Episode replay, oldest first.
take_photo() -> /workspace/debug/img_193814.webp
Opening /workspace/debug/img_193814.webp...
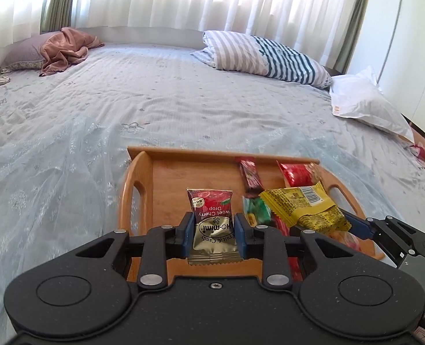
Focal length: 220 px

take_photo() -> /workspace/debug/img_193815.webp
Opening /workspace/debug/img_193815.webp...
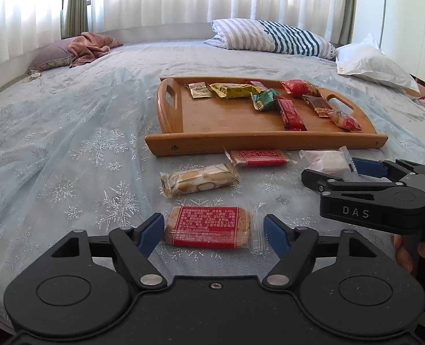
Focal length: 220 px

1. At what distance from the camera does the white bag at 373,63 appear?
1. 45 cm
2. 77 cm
2.
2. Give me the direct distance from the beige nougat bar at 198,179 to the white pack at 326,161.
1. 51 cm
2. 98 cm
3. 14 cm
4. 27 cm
3.
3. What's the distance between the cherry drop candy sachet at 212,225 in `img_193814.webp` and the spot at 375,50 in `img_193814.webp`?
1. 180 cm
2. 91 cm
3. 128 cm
1.
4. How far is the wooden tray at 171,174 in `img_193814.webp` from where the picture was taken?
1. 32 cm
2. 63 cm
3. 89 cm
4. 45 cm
1.
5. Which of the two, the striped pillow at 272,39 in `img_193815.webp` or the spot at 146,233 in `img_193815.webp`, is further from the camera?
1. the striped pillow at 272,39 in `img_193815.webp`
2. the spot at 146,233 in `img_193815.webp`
1.
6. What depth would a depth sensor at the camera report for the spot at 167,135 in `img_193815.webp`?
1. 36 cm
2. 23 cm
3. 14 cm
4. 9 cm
2.
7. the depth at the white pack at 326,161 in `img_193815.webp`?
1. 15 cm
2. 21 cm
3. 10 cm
2.
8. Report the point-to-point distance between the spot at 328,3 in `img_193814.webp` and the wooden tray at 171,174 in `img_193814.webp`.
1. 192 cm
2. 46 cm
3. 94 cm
1.
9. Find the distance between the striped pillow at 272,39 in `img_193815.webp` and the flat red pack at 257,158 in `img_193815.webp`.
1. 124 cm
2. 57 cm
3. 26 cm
1.
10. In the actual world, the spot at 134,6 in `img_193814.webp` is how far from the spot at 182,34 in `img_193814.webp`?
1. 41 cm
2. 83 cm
1.
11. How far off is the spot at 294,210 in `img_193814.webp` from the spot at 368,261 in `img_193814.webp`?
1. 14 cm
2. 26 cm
1.
